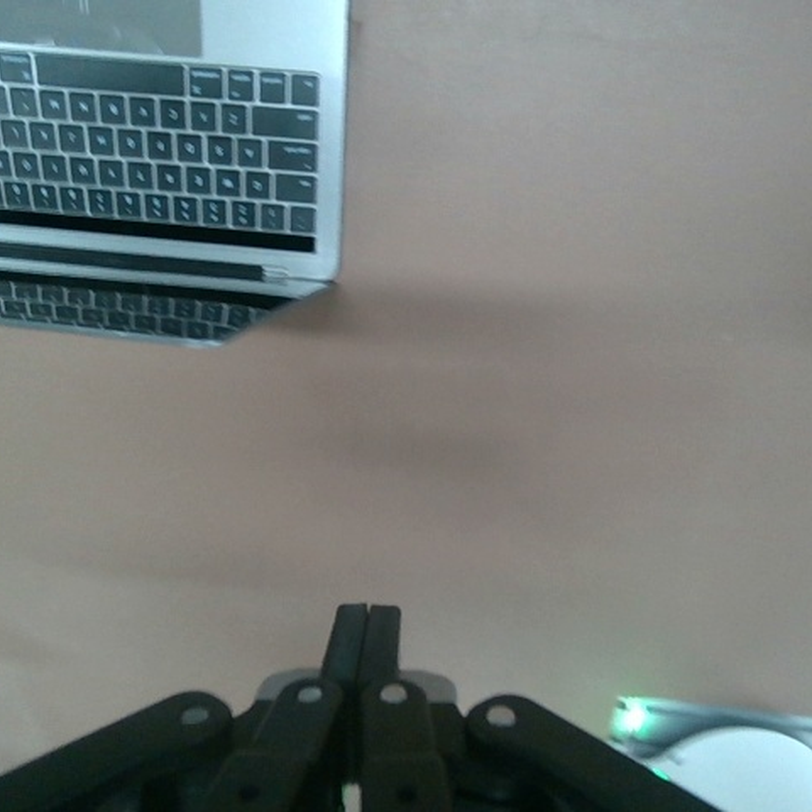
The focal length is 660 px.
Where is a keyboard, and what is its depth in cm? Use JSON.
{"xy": [104, 144], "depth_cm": 40.1}
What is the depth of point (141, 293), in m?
0.39
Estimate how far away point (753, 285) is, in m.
0.40
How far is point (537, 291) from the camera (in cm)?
41.8
